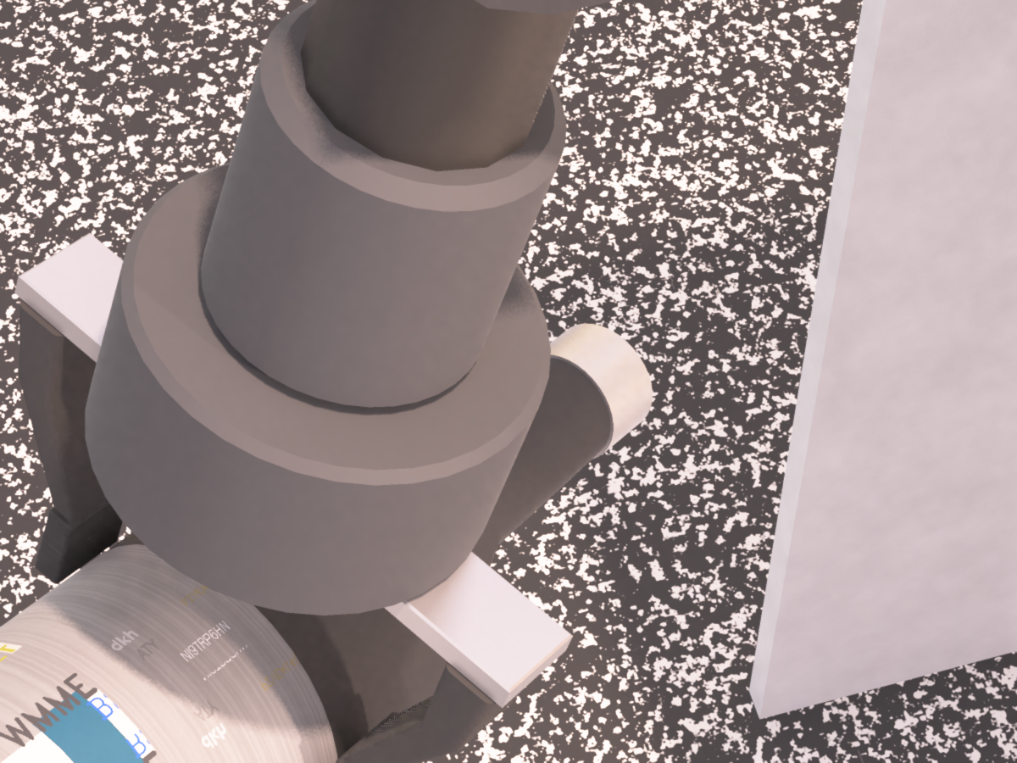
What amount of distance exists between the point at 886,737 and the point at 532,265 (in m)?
0.412

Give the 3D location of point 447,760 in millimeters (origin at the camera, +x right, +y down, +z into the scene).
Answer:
(-37, 230, 1654)

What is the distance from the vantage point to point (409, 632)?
587 mm

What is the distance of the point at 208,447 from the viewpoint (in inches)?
18.89

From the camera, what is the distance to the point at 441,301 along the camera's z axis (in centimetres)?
46.7

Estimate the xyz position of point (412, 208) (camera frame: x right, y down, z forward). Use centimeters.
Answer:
(-1.6, -2.8, 44.7)

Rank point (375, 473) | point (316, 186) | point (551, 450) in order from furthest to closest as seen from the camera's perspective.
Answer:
point (551, 450)
point (375, 473)
point (316, 186)

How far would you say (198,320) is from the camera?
49.1 cm

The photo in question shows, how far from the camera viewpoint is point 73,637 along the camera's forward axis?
0.551 m

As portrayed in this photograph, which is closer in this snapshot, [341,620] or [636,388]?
[341,620]

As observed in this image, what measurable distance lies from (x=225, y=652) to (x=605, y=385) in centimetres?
15.1

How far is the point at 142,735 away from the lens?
0.539 metres

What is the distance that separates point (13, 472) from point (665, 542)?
1.390ft

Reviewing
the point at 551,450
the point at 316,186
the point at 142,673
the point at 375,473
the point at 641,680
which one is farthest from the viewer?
the point at 641,680

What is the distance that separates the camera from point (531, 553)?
173.1 cm

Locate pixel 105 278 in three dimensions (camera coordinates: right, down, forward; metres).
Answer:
(-0.081, -0.021, 0.550)

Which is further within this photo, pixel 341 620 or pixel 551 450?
pixel 551 450

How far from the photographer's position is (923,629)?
1.627 m

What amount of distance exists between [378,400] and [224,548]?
4.1 centimetres

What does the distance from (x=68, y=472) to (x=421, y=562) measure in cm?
10.1

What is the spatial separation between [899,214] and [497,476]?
0.766 meters

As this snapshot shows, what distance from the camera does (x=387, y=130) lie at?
0.444 meters

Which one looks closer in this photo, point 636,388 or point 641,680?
point 636,388
